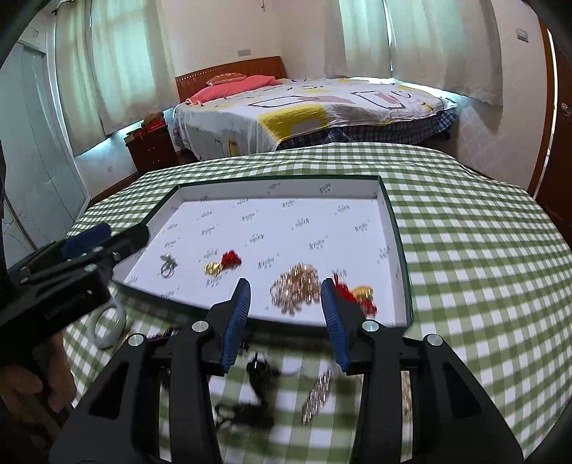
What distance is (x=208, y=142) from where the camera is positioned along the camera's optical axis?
100.6 centimetres

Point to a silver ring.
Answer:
(168, 265)

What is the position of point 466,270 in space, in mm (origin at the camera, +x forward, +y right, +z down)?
(177, 196, 44)

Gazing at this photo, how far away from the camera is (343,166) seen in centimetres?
36.2

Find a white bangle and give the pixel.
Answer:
(108, 321)

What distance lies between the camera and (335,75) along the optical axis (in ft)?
5.498

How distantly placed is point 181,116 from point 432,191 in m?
1.944

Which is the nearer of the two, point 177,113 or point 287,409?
point 287,409

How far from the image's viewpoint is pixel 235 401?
0.415 ft

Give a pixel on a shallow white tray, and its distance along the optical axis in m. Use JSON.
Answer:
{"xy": [279, 187], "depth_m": 0.314}

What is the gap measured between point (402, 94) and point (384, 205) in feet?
3.784

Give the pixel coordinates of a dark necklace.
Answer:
(257, 371)

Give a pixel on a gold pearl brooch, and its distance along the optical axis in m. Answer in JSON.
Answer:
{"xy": [295, 286], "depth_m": 0.195}

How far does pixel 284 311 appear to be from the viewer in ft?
0.607

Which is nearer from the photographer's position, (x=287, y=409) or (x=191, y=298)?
(x=287, y=409)

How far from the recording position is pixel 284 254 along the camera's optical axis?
0.779ft

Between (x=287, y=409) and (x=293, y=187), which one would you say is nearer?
(x=287, y=409)

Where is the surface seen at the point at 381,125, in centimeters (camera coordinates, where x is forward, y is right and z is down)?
(73.9, 37.5, -41.1)

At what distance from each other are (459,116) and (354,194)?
4.983ft

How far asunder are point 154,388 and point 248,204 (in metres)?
0.285

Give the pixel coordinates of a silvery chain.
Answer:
(319, 393)

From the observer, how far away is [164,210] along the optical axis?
1.049 ft

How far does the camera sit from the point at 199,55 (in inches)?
69.60
